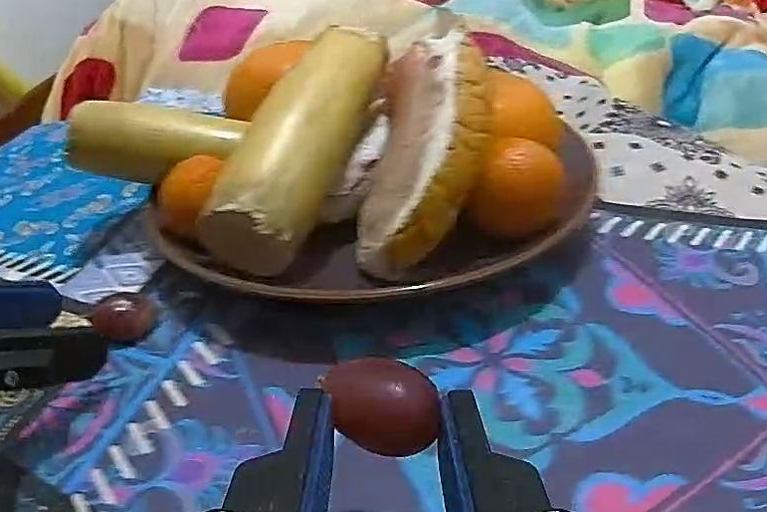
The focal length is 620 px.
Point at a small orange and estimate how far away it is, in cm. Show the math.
Position in the image: (514, 201)
Edge pixels: (502, 238), (535, 141)
Apparent span = √((535 − 502)² + (238 − 141)²) = 102 px
Actual span ≈ 3.6 cm
Distance from the camera = focal length × actual span ÷ apparent span = 620 × 3.6 ÷ 102 = 21.9 cm
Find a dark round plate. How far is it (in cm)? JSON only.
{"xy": [326, 273], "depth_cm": 21.9}
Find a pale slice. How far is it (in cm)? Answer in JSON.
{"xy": [437, 89], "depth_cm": 20.8}
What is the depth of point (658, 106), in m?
0.468
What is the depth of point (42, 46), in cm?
135.7
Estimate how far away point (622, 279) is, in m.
0.219
